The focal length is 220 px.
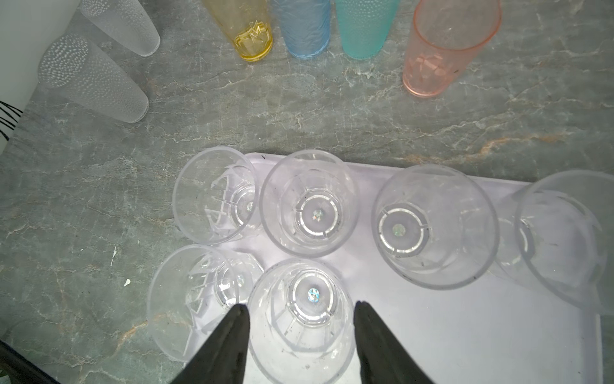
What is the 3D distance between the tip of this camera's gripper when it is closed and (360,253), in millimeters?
166

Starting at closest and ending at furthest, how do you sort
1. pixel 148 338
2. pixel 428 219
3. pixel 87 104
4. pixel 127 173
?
pixel 428 219 → pixel 148 338 → pixel 87 104 → pixel 127 173

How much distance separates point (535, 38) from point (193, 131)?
1.507ft

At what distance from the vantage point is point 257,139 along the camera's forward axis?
0.994 feet

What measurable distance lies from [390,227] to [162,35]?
48.1 centimetres

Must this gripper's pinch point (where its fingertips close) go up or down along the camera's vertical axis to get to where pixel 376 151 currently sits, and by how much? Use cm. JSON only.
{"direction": "up", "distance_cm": 9.5}

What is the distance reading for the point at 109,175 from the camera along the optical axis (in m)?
0.340

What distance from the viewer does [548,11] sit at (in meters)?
0.264

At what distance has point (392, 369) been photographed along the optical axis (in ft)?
0.194

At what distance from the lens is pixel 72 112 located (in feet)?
1.268

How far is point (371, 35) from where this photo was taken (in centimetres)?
25.7

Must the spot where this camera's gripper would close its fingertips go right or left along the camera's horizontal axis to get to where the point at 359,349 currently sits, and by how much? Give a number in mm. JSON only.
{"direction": "right", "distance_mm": 25}

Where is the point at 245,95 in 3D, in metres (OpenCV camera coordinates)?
(-0.082, -0.133, 0.322)

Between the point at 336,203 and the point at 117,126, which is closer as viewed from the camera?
the point at 336,203

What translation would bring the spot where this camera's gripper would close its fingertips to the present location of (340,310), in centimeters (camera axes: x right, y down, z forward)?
(4.4, 7.1, 13.7)

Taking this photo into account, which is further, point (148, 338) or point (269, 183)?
point (148, 338)

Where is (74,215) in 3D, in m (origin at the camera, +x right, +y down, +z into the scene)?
(-0.353, 0.037, 0.336)

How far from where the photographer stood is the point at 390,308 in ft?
0.744

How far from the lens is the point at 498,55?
0.264m

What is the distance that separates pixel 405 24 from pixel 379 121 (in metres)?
0.140

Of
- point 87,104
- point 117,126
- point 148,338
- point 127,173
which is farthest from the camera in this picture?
point 117,126

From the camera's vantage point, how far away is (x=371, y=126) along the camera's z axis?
27.5cm

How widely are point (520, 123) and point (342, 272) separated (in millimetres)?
256

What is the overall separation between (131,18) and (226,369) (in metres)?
0.455

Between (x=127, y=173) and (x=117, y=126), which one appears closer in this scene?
(x=127, y=173)

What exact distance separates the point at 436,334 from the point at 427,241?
0.279 ft

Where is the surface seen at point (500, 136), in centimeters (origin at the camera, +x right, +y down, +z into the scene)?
(22.7, -5.7, 24.4)
